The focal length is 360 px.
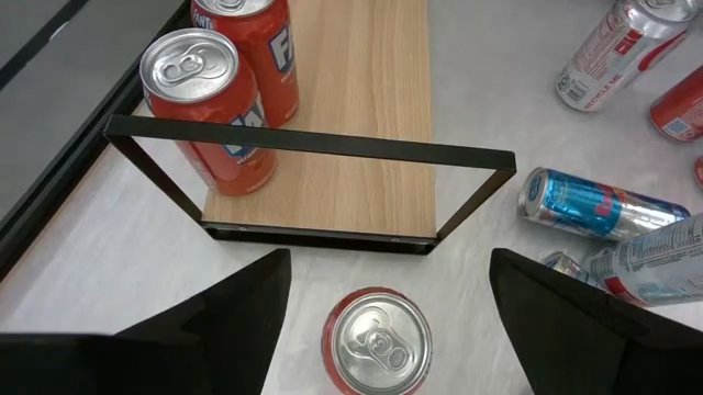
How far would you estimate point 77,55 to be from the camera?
1.424 meters

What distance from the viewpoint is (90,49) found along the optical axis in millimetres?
1439

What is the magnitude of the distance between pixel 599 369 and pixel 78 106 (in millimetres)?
1717

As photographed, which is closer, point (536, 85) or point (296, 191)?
point (296, 191)

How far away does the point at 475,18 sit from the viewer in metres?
0.463

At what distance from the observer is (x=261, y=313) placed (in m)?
0.082

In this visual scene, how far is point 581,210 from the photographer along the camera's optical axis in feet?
1.037

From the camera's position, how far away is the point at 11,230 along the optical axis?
0.310 metres

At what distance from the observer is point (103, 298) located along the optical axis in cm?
30.6

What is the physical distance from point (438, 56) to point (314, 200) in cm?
25.8

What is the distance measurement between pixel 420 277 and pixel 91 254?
30.0 cm

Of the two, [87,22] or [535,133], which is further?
[87,22]

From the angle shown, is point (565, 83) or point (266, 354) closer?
point (266, 354)

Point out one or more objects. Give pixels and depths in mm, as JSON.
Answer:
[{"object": "red can", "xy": [379, 342], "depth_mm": 189}]

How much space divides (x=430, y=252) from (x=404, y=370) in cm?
16.5

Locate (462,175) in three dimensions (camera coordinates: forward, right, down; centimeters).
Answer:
(37.5, 11.4, -2.8)

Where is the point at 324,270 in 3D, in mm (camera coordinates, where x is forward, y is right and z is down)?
(328, -28, 63)

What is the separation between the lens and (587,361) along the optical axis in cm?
6.7
